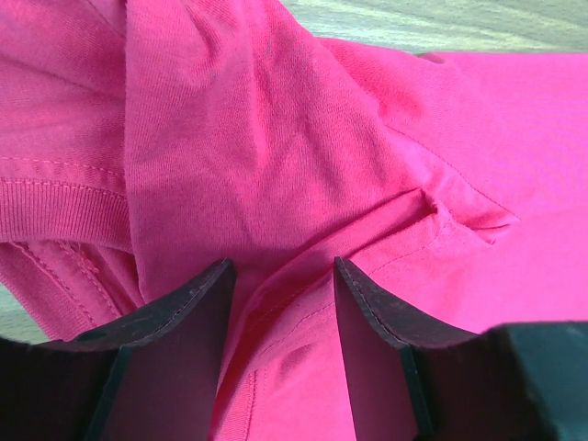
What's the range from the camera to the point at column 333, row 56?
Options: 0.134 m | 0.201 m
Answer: 0.134 m
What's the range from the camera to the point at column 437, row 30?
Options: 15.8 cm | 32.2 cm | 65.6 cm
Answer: 15.8 cm
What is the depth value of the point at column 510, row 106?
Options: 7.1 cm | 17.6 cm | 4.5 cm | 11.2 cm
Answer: 17.6 cm
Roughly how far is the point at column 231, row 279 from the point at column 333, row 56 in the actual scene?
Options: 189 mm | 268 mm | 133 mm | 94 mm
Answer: 94 mm
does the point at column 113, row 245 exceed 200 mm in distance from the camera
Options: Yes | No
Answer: No
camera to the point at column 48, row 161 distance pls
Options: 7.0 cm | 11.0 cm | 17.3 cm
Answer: 11.0 cm
